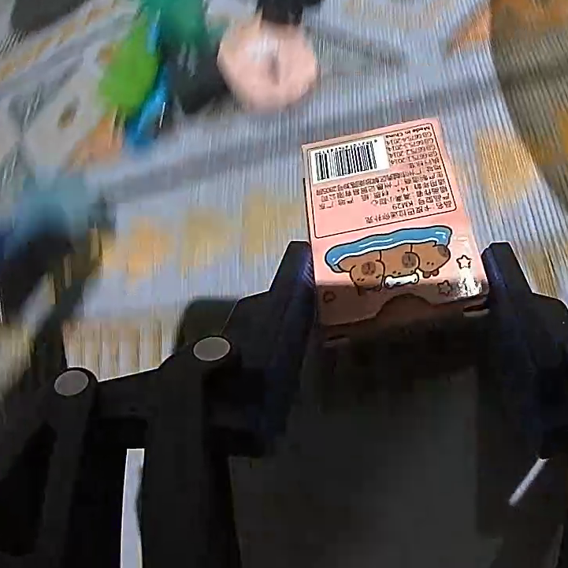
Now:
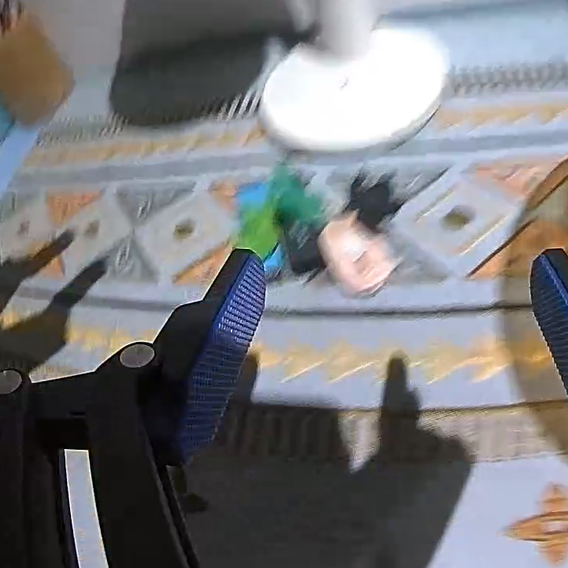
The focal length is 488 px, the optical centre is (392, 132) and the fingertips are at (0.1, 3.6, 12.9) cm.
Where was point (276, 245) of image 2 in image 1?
[155, 83]
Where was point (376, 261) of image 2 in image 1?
[297, 61]
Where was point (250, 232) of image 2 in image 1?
[117, 75]
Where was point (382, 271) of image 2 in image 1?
[308, 72]
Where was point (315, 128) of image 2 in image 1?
out of view
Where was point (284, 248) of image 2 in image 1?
[169, 85]
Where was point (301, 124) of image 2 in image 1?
out of view
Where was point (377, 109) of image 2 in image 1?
out of view
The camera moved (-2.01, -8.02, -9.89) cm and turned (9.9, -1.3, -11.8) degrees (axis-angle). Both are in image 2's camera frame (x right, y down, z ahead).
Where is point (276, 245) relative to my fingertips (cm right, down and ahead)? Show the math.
Same point in image 1: (155, 83)
Lens distortion: too large to triangulate
Depth by eye ≈ 29.1 cm
Right of the camera ≈ -7.3 cm
Down from the camera ≈ 7.0 cm
From the fingertips = (right, down, depth) − fingertips = (-7.3, 7.0, 29.1) − (0.1, 3.6, 12.9) = (-7.4, 3.4, 16.2) cm
Between the fingers? no
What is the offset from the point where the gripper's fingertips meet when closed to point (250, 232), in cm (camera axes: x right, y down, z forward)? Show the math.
Same point in image 1: (117, 75)
Lens distortion: too large to triangulate
Depth by eye ≈ 28.8 cm
Right of the camera ≈ -8.8 cm
Down from the camera ≈ 6.2 cm
From the fingertips = (right, down, depth) − fingertips = (-8.8, 6.2, 28.8) − (0.1, 3.6, 12.9) = (-8.9, 2.6, 15.9) cm
Between the fingers? no
